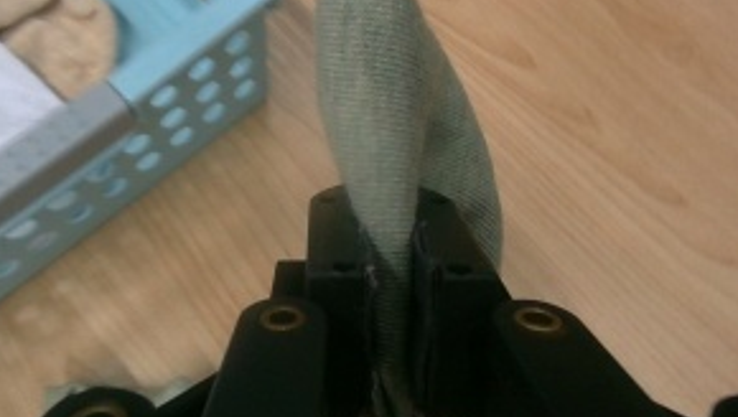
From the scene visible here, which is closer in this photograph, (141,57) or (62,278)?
(141,57)

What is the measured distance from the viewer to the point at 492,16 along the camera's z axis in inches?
10.20

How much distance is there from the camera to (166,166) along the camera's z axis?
0.673 ft

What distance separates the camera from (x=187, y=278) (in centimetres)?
20.3

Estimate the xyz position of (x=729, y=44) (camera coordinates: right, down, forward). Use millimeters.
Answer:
(166, -76, 269)

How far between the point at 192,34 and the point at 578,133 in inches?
6.68

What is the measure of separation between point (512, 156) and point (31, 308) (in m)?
0.197

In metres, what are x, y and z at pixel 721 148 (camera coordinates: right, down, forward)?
(0.150, -0.026, 0.250)

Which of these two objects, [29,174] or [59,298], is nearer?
[29,174]

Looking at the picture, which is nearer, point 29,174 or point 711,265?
point 29,174

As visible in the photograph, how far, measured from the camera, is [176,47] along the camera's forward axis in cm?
14.2

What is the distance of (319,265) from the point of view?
8.0cm

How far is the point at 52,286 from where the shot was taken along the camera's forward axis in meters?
0.196

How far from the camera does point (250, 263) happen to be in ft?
0.683

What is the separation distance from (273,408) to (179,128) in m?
0.153

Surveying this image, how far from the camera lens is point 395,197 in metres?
0.093

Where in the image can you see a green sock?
(403, 95)
